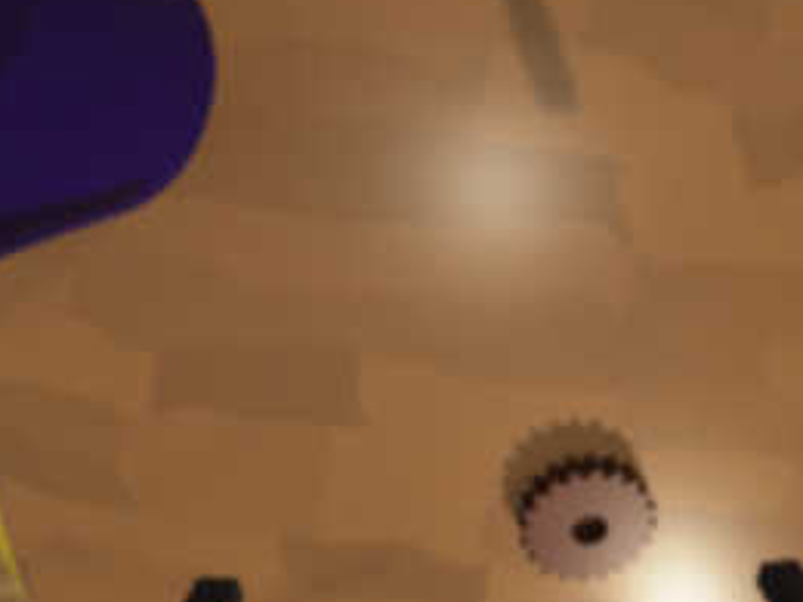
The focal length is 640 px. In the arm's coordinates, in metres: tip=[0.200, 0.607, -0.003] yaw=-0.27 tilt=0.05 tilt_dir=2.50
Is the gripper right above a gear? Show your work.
Gear: pixel (579, 498)
Where the gripper would land: (496, 409)
Error right in the picture ≈ 0.023 m
Error up in the picture ≈ -0.022 m
Picture right, in the arm's axes = (cos(yaw), sin(yaw)) = (cos(-0.27), sin(-0.27)) = (0.964, -0.267)
Picture up, in the arm's axes = (-sin(yaw), cos(yaw)) = (0.267, 0.964)
Move = error right × picture right + error up × picture up = 0.023 × (0.964, -0.267) + (-0.022) × (0.267, 0.964) = (0.016, -0.027) m
New position = tip + move = (0.200, 0.607) + (0.016, -0.027) = (0.216, 0.580) m
Length of the move = √(0.016² + (-0.027)²) = 0.031 m
Lined up (within 0.02 m)? 0.031 ≥ 0.02, so no
